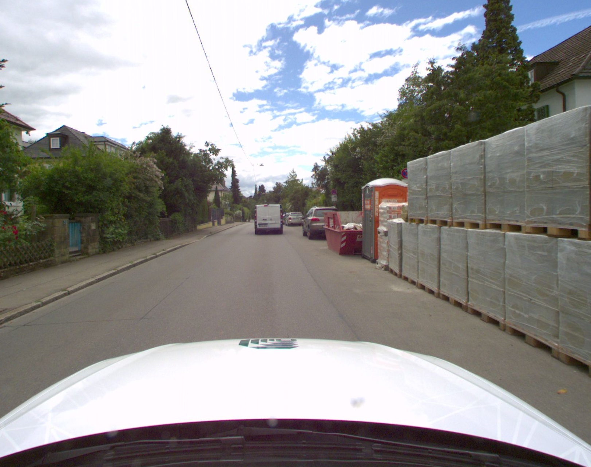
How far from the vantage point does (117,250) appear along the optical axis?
518 inches

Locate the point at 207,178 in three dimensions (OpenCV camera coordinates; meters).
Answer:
(-7.45, -4.51, 28.66)

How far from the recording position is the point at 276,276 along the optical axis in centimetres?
807

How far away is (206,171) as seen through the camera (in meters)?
27.6

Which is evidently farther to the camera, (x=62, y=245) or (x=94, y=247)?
(x=94, y=247)

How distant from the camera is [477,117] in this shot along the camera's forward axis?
47.2 ft

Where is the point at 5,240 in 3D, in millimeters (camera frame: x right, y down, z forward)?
(-6978, 177, 7881)

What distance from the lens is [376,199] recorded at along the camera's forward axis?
1005cm

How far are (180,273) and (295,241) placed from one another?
8792mm

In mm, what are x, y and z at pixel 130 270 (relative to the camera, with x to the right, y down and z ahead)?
(-4591, 1003, 9447)

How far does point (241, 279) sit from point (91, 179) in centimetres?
731

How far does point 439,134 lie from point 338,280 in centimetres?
860

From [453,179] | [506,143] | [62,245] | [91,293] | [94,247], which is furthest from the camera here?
[94,247]

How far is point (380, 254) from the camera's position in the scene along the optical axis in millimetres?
9474

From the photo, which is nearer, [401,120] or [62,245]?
[62,245]

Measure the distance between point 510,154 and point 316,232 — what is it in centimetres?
1343

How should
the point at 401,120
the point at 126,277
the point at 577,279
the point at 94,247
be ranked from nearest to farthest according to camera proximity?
the point at 577,279 → the point at 126,277 → the point at 94,247 → the point at 401,120

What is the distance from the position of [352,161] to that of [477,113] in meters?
8.07

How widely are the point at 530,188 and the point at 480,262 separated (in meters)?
1.36

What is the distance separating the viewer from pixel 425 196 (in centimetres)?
667

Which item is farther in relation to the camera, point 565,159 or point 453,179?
point 453,179

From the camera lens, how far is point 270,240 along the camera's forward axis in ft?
58.9

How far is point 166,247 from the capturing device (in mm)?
14602
